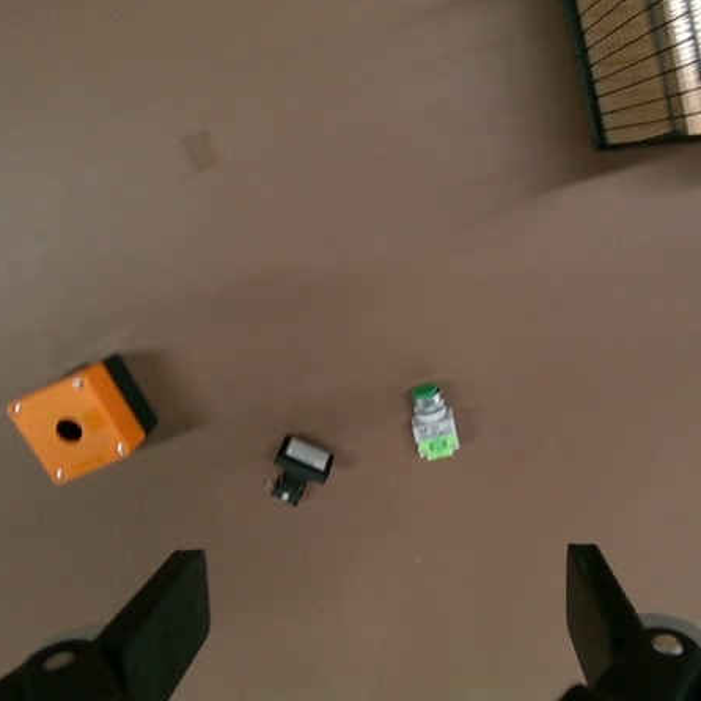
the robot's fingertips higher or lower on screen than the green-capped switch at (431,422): Lower
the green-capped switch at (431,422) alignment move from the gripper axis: Right 12 mm; down 53 mm
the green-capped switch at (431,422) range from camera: 547 mm
